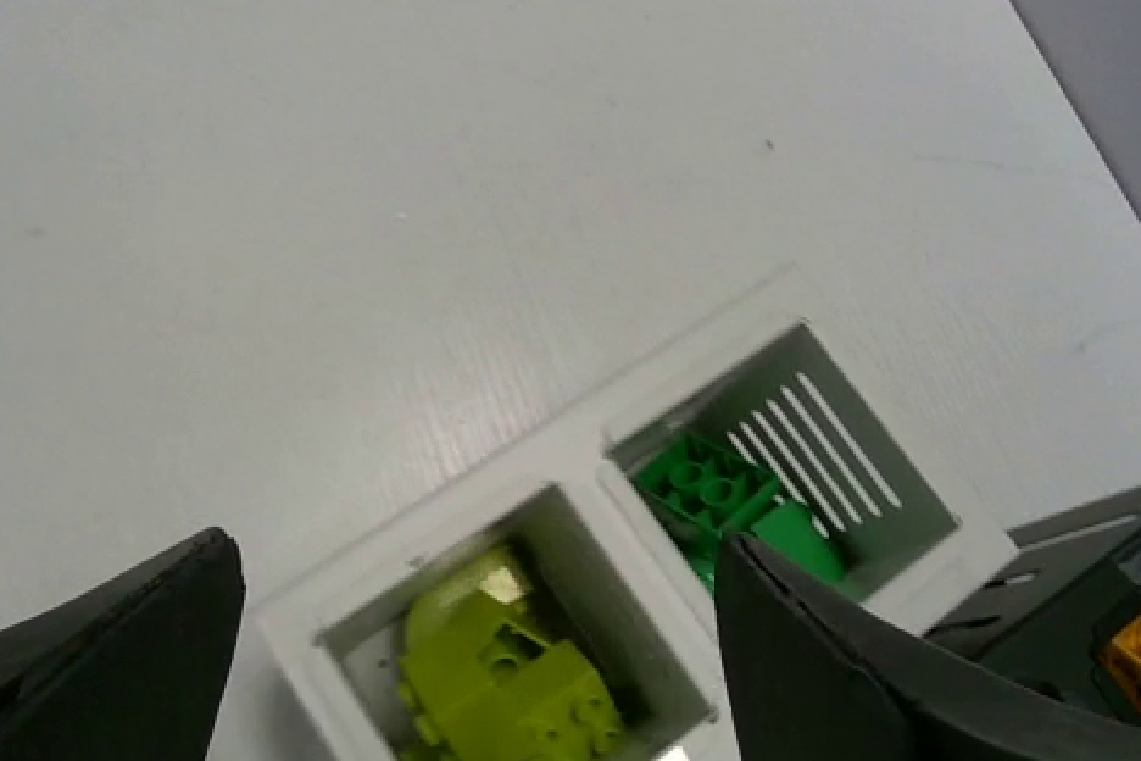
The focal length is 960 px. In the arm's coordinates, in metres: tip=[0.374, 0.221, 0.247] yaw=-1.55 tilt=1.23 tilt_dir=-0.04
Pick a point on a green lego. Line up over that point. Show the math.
Green lego: at (535, 701)
Spot straight below the gripper: (426, 657)
Offset right in the image ≈ 0.034 m
Offset up in the image ≈ -0.010 m
Image right, in the arm's axes = (cos(yaw), sin(yaw)) = (cos(-1.55), sin(-1.55)) = (0.021, -1.000)
Image up, in the arm's axes = (-sin(yaw), cos(yaw)) = (1.000, 0.021)
Move = offset right × image right + offset up × image up = 0.034 × (0.021, -1.000) + (-0.010) × (1.000, 0.021) = (-0.009, -0.034) m
New position = tip + move = (0.374, 0.221) + (-0.009, -0.034) = (0.365, 0.187) m
Distance to move = √((-0.009)² + (-0.034)²) = 0.035 m
Lined up before the move (within 0.02 m)? 0.035 ≥ 0.02, so no
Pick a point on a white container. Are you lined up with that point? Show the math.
White container: at (791, 423)
Spot straight below the gripper: (426, 657)
Offset right in the image ≈ 0.119 m
Offset up in the image ≈ 0.081 m
Image right, in the arm's axes = (cos(yaw), sin(yaw)) = (cos(-1.55), sin(-1.55)) = (0.021, -1.000)
Image up, in the arm's axes = (-sin(yaw), cos(yaw)) = (1.000, 0.021)
Move = offset right × image right + offset up × image up = 0.119 × (0.021, -1.000) + 0.081 × (1.000, 0.021) = (0.083, -0.117) m
New position = tip + move = (0.374, 0.221) + (0.083, -0.117) = (0.457, 0.104) m
Distance to move = √(0.083² + (-0.117)²) = 0.143 m
Lined up (within 0.02 m)? 0.143 ≥ 0.02, so no
